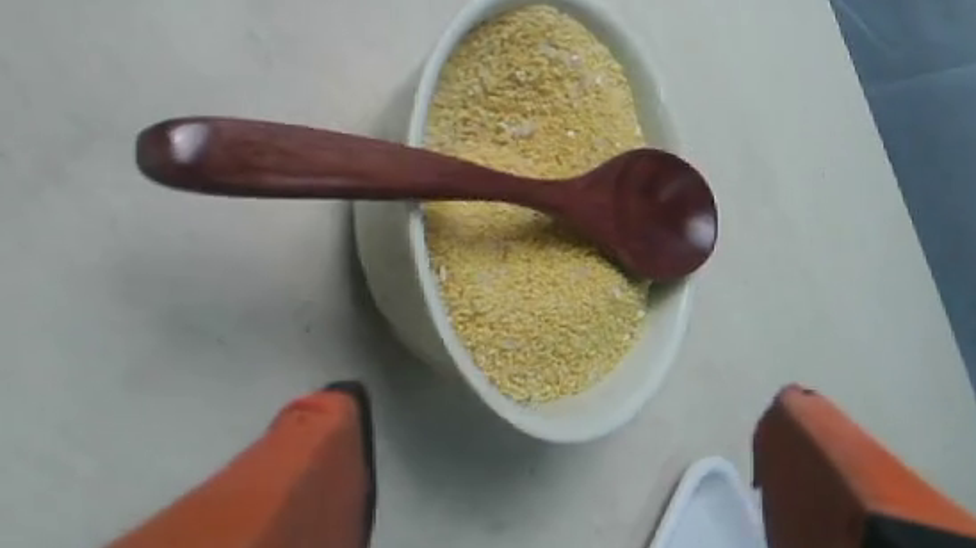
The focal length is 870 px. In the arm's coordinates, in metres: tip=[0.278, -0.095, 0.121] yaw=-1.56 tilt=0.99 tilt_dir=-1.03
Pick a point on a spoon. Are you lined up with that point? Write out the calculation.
Spoon: at (643, 203)
Spot straight below the gripper: (121, 384)
Offset right in the picture ≈ 0.123 m
Offset up in the picture ≈ 0.047 m
Picture right, in the arm's axes = (cos(yaw), sin(yaw)) = (cos(-1.56), sin(-1.56)) = (0.011, -1.000)
Picture up, in the arm's axes = (-sin(yaw), cos(yaw)) = (1.000, 0.011)
Move = offset right * picture right + offset up * picture up = 0.123 * (0.011, -1.000) + 0.047 * (1.000, 0.011) = (0.048, -0.122) m
New position = tip + move = (0.278, -0.095) + (0.048, -0.122) = (0.326, -0.217) m
Distance to move = sqrt(0.048^2 + (-0.122)^2) = 0.131 m
Lined up (within 0.02 m)? 0.131 >= 0.02, so no
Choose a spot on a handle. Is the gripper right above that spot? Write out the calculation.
Handle: at (216, 155)
Spot straight below the gripper: (121, 384)
Offset right in the picture ≈ -0.012 m (measured parallel to the ground, though from here the point appears right of the landing spot)
Offset up in the picture ≈ 0.045 m
Picture right, in the arm's axes = (cos(yaw), sin(yaw)) = (cos(-1.56), sin(-1.56)) = (0.011, -1.000)
Picture up, in the arm's axes = (-sin(yaw), cos(yaw)) = (1.000, 0.011)
Move = offset right * picture right + offset up * picture up = -0.012 * (0.011, -1.000) + 0.045 * (1.000, 0.011) = (0.045, 0.012) m
New position = tip + move = (0.278, -0.095) + (0.045, 0.012) = (0.323, -0.083) m
Distance to move = sqrt(0.045^2 + 0.012^2) = 0.047 m
Lined up (within 0.02 m)? 0.047 >= 0.02, so no
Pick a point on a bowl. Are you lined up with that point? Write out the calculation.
Bowl: at (389, 226)
Spot straight below the gripper: (121, 384)
Offset right in the picture ≈ 0.040 m
Offset up in the picture ≈ 0.036 m
Picture right, in the arm's axes = (cos(yaw), sin(yaw)) = (cos(-1.56), sin(-1.56)) = (0.011, -1.000)
Picture up, in the arm's axes = (-sin(yaw), cos(yaw)) = (1.000, 0.011)
Move = offset right * picture right + offset up * picture up = 0.040 * (0.011, -1.000) + 0.036 * (1.000, 0.011) = (0.036, -0.040) m
New position = tip + move = (0.278, -0.095) + (0.036, -0.040) = (0.314, -0.135) m
Distance to move = sqrt(0.036^2 + (-0.040)^2) = 0.054 m
Lined up (within 0.02 m)? 0.054 >= 0.02, so no
